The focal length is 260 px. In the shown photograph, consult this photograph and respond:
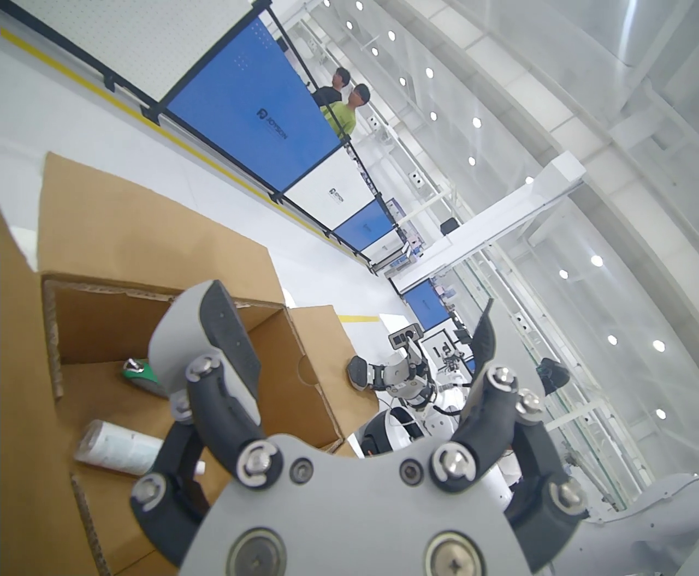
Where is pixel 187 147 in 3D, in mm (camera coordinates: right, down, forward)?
(-1383, -1152, 2052)

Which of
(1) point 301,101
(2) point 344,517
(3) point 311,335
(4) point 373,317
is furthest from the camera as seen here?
(4) point 373,317

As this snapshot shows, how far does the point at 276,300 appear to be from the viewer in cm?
42.2

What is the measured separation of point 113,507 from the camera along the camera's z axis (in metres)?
0.236

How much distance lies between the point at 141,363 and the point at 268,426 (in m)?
0.209

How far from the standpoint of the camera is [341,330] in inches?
22.26

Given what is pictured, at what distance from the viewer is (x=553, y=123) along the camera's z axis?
4.469 m

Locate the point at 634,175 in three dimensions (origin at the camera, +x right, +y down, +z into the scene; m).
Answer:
(4.720, -1.915, 3.996)

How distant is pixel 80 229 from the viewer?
7.99 inches

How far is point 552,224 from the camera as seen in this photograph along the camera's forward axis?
18.365 feet

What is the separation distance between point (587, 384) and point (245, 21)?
26.962 feet

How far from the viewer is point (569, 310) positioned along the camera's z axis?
5.762 metres

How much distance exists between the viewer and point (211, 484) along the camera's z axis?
33.1cm

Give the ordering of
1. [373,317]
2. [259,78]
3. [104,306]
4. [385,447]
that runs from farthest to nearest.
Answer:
[373,317], [259,78], [385,447], [104,306]

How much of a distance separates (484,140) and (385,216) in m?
3.276

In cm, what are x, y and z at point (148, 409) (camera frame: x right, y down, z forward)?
(-26.6, 15.5, 31.8)

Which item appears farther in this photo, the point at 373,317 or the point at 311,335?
the point at 373,317

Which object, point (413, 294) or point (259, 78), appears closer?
point (259, 78)

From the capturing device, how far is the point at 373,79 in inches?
251.90

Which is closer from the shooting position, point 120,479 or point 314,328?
point 120,479

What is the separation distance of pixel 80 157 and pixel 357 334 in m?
2.667

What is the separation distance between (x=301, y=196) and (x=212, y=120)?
4.335 ft

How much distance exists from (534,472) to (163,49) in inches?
99.03
